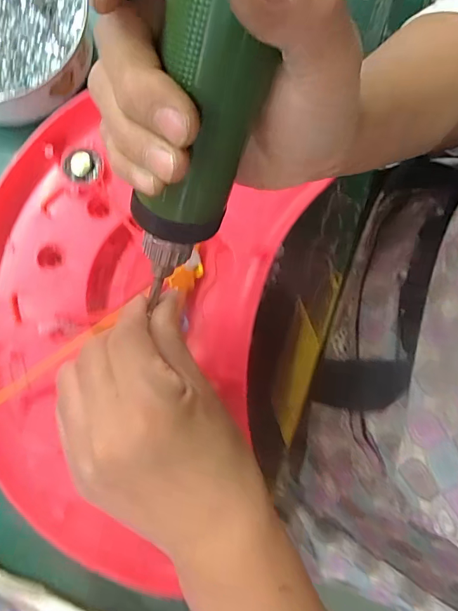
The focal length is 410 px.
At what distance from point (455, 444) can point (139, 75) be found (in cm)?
20.3

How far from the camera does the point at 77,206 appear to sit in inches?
11.01

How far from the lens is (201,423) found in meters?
0.186

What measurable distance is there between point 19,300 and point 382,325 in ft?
0.823

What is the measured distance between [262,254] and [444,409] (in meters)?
0.133

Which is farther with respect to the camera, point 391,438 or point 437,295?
point 391,438

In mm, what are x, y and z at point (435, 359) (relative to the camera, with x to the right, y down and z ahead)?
(100, 22, 232)

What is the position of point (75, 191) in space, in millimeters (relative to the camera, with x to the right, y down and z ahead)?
(-110, -82, 273)

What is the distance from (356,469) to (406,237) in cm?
16.4

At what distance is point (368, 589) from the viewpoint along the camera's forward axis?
0.388 metres

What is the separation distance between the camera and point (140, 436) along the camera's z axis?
0.174m

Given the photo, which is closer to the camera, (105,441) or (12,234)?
(105,441)

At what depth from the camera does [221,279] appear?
30.0cm

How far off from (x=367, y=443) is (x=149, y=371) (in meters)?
0.187

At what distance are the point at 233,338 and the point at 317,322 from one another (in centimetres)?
8.1

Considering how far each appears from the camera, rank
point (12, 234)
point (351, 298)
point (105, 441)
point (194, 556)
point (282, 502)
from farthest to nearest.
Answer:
point (282, 502) → point (351, 298) → point (12, 234) → point (194, 556) → point (105, 441)

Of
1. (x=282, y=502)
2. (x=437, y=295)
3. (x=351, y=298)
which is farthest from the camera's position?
(x=282, y=502)

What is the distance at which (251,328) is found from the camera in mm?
295

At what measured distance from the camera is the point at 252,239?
0.291 metres

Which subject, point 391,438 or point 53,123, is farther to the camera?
point 391,438

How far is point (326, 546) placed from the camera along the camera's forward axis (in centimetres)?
38.5

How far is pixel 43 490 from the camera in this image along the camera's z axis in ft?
0.872

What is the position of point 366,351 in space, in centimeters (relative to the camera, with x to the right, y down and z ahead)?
(9.0, 2.6, 30.7)
